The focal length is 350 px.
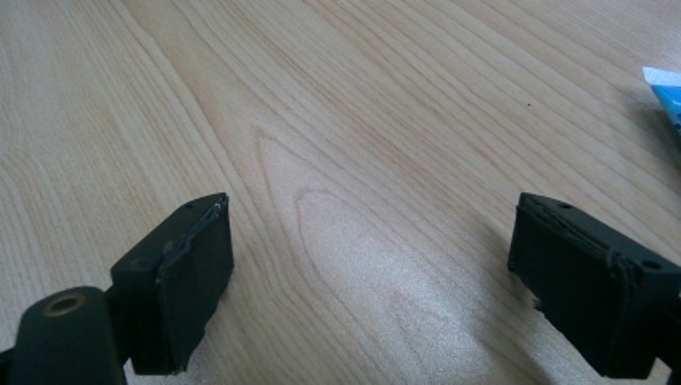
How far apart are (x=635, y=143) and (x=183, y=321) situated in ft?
0.495

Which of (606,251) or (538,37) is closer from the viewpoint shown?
(606,251)

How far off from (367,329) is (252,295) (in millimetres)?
33

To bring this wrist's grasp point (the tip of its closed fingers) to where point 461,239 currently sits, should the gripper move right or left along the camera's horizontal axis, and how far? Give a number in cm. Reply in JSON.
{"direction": "right", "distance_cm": 2.8}

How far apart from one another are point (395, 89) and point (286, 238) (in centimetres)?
7.2

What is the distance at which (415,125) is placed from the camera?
0.416 feet

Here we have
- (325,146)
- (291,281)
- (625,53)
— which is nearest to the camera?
(291,281)

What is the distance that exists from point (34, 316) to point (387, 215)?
0.085m

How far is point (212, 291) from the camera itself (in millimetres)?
78

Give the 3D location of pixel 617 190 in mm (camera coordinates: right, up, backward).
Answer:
(91, 1, -113)

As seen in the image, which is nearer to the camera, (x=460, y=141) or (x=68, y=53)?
(x=460, y=141)

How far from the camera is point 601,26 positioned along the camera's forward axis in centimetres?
15.2

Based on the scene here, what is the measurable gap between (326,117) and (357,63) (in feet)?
0.102

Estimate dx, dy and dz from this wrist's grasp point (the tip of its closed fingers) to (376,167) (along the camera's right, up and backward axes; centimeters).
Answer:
(0.4, 1.7, -0.6)

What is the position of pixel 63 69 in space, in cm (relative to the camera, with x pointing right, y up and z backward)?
(-11.3, 5.1, -14.2)

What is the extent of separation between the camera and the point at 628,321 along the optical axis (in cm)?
6.0

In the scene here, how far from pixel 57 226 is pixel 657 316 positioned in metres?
0.153

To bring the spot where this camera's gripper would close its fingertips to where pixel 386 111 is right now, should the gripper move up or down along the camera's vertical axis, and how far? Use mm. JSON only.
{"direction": "up", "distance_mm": 39}

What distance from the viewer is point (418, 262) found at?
0.103 m

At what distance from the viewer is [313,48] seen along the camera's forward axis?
147 mm

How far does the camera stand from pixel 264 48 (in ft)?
0.482

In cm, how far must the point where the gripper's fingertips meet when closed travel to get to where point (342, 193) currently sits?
1.1

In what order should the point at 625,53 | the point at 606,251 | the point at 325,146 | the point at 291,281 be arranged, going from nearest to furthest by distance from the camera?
the point at 606,251, the point at 291,281, the point at 325,146, the point at 625,53

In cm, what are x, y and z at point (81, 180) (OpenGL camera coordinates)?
(-8.8, 0.4, -11.7)

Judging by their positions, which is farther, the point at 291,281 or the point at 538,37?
the point at 538,37

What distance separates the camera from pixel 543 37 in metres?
0.149

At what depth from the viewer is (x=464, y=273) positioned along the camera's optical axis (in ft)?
0.331
